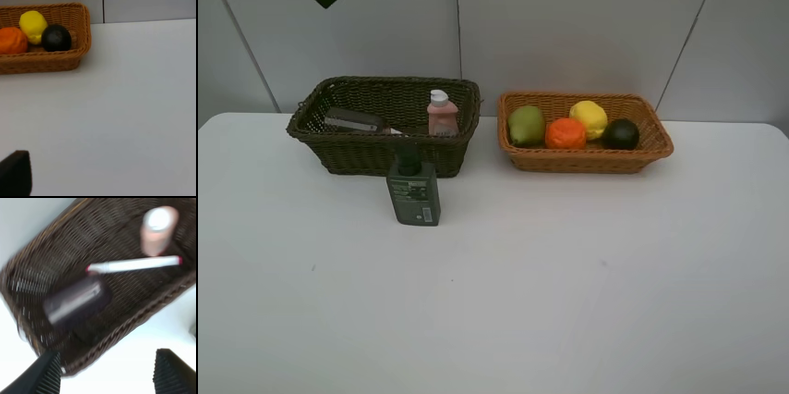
To reach the light basket located at (31, 65), the hand has to go left.
Depth-wise, along the approach, the light basket located at (31, 65) lies in front of the fingers by 389mm.
